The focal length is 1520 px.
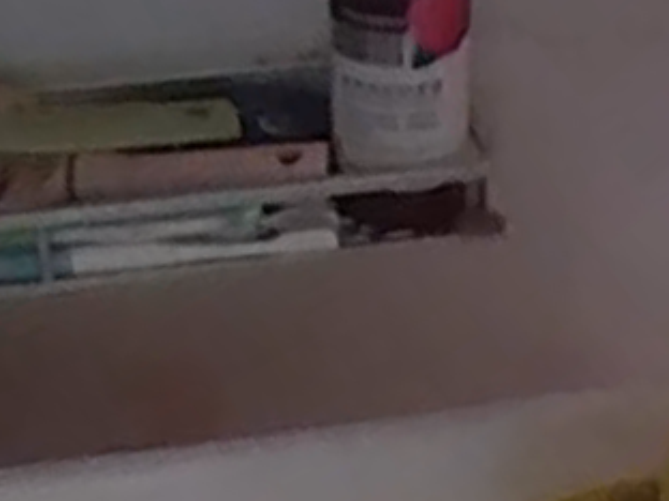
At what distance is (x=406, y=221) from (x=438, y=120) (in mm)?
49

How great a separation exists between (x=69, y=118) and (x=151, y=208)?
65 mm

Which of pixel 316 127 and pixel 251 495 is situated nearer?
pixel 251 495

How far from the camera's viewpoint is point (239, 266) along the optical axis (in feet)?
2.106

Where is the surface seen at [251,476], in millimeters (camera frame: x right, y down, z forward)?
(-31, 86, 576)

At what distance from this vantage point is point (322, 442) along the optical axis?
0.586m

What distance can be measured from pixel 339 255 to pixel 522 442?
11.4 centimetres

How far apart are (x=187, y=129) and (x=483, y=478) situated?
201 millimetres

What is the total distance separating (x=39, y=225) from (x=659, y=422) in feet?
0.858

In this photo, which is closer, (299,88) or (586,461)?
(586,461)

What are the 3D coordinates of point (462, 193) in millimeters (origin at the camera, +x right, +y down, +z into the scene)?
(55, -24, 653)

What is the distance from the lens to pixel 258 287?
64.7 centimetres

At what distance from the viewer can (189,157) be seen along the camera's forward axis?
2.117 ft

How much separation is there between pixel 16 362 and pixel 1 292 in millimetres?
37

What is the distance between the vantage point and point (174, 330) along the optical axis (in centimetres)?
64.7

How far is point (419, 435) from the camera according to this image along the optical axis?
1.947ft

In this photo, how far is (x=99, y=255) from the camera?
0.630 m

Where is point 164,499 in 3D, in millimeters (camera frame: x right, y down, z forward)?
(-64, 94, 571)

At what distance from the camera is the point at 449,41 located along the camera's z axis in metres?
0.624

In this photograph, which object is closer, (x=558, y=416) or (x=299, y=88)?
(x=558, y=416)

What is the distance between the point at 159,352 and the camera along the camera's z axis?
2.136ft
